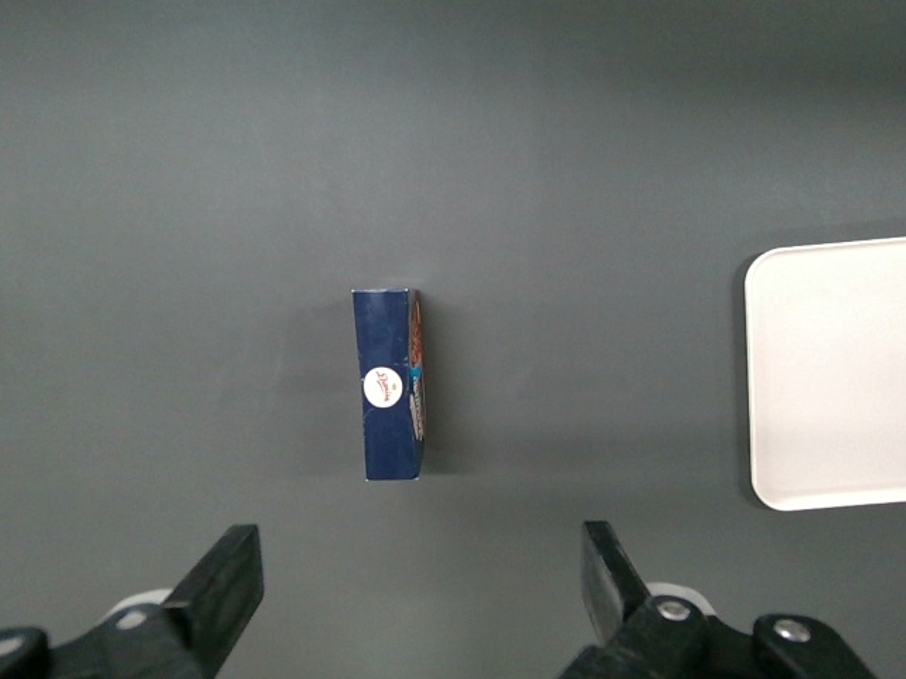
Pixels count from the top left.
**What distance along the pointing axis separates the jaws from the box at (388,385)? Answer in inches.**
about 11.2 in

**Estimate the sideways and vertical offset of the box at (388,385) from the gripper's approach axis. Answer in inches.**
left: 1.7 in, down: 1.0 in

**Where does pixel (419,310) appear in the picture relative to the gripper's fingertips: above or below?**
above

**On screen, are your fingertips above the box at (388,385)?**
no

